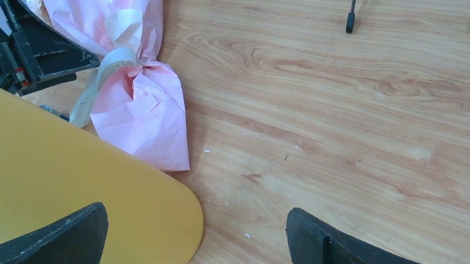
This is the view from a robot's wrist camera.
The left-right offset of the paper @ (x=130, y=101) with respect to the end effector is 4.0 inches left.
